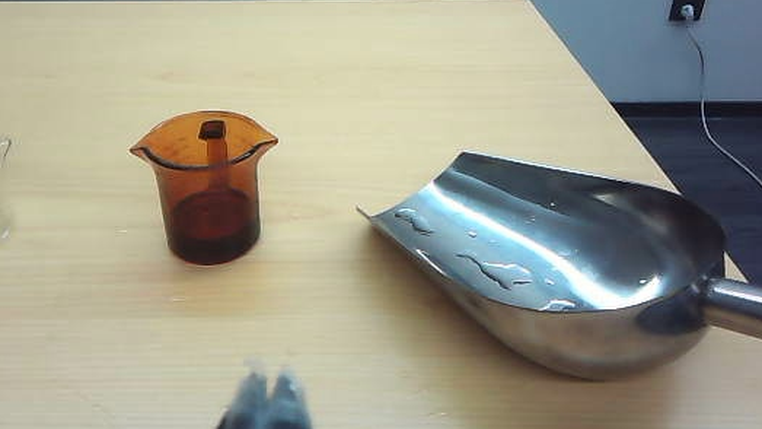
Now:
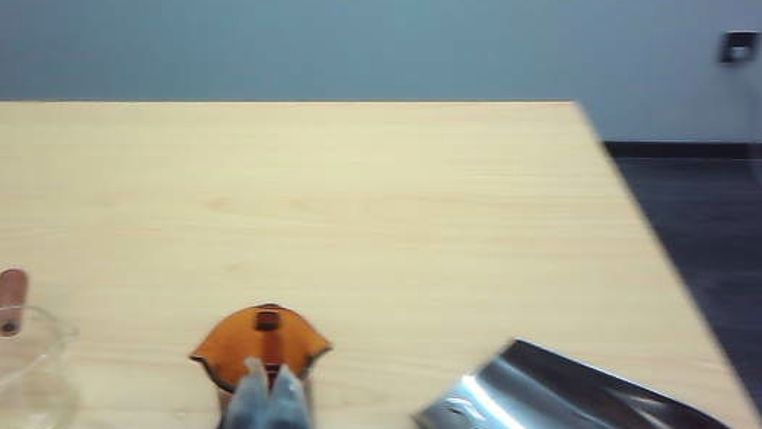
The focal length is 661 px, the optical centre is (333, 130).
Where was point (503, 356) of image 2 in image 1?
[452, 168]
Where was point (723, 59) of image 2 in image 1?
[671, 17]
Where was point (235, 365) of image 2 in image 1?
[179, 156]
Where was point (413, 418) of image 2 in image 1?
[362, 225]
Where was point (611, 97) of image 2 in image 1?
hidden
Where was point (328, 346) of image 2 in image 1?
[273, 139]
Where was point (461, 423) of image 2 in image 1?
[410, 227]
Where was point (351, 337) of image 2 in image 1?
[302, 169]
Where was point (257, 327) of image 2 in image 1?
[201, 136]
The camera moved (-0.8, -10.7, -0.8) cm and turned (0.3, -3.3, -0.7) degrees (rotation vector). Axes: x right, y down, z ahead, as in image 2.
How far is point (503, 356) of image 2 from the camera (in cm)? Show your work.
Match in image 1: (452, 168)
Lens distortion: small
Without the rotation = (452, 168) rotated by (-0.3, 3.3, 0.7) degrees = (491, 174)
Disparity in y = 174 − 356 = -182 px
Pixels from centre = 174 − 130 = 44 px
Depth = (focal length × move down − pixels from centre × move ahead) / disparity = (661 × (-10.7) − 44 × (-0.8)) / (-182) = (-7072.7 − (-35.2)) / (-182) = -7037.5 / (-182) = 38.7 cm
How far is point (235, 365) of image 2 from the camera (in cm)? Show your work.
Match in image 1: (179, 156)
Lens distortion: small
Without the rotation = (179, 156) rotated by (-0.3, 3.3, 0.7) degrees = (218, 158)
Disparity in y = 158 − 365 = -207 px
Pixels from centre = 158 − 130 = 28 px
Depth = (focal length × move down − pixels from centre × move ahead) / disparity = (661 × (-10.7) − 28 × (-0.8)) / (-207) = (-7072.7 − (-22.4)) / (-207) = -7050.3 / (-207) = 34.1 cm
